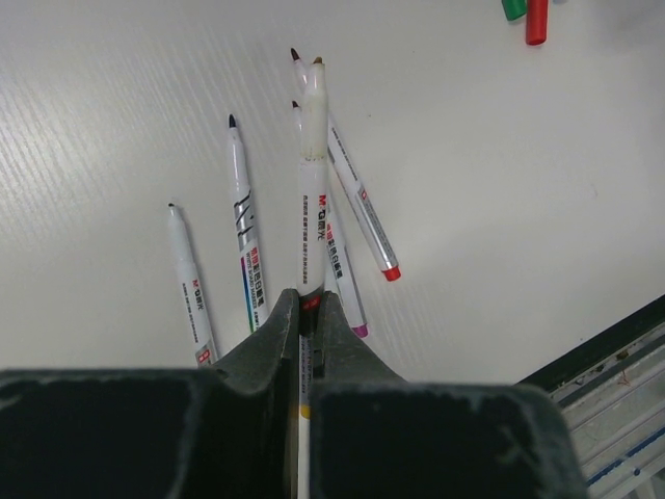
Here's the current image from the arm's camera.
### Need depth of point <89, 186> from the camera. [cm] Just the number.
18.9

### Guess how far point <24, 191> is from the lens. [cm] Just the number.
18.2

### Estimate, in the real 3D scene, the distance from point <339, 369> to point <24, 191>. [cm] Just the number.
18.1

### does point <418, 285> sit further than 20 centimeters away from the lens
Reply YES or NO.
YES

